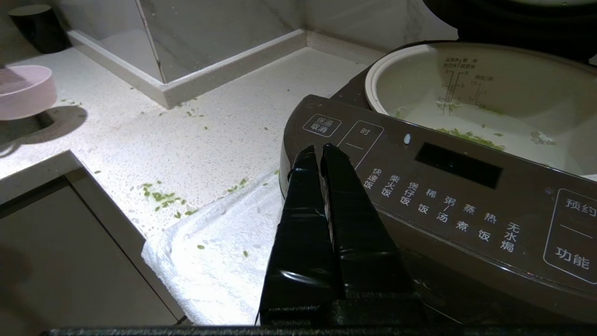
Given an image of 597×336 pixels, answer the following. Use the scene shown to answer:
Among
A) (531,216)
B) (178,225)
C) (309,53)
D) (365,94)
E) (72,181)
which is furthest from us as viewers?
(309,53)

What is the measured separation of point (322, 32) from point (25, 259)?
79.0 cm

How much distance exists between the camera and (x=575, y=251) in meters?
0.127

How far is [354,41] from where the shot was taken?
0.718 meters

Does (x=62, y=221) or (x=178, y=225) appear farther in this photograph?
(x=62, y=221)

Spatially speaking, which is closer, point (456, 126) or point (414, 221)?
point (414, 221)

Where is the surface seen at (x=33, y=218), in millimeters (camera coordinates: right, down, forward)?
(-462, 81, 516)

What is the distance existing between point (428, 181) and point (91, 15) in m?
0.778

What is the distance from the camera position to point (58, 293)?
2.050 feet

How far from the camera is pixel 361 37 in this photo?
0.700m

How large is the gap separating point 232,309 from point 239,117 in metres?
0.356

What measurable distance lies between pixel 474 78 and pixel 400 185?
29.6 centimetres

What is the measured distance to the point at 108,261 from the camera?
678 mm

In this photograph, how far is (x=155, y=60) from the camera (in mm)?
539

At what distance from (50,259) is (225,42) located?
0.550 m

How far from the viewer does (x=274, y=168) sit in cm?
43.9

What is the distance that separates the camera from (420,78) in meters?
0.370

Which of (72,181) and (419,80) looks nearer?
(419,80)

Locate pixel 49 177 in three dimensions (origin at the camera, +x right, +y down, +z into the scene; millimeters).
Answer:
(-416, 10, 493)

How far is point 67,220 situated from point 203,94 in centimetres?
35.4

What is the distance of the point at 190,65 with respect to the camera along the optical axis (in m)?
0.586

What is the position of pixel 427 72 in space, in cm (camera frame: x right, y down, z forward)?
(15.8, -12.3, 36.7)

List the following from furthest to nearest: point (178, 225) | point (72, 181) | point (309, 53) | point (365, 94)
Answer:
point (309, 53) > point (72, 181) > point (178, 225) > point (365, 94)
